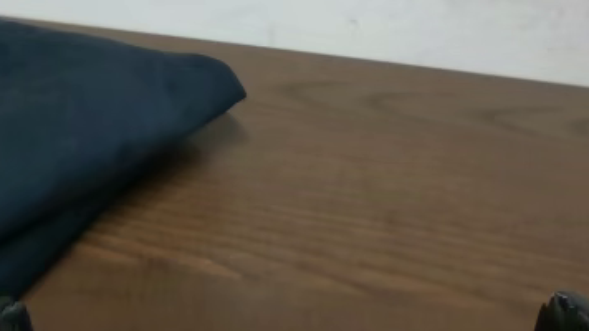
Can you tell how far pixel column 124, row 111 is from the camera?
about 32.6 centimetres
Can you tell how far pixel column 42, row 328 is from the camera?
about 28.1 centimetres
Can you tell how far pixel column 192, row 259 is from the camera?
about 33.2 centimetres
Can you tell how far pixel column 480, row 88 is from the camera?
about 57.4 centimetres
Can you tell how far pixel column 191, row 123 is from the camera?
about 35.1 centimetres
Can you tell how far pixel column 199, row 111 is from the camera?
about 35.8 centimetres
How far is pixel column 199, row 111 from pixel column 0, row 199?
about 13.4 centimetres
